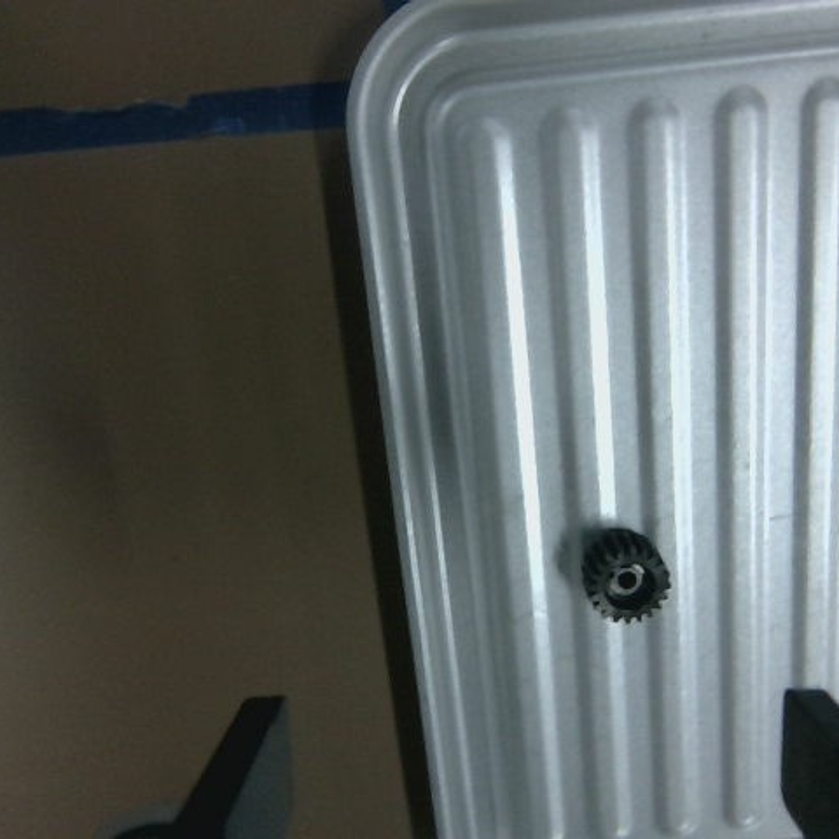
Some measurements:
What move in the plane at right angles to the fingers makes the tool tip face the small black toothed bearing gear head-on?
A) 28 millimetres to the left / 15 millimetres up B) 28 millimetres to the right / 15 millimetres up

B

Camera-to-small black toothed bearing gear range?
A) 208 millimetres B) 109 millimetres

A

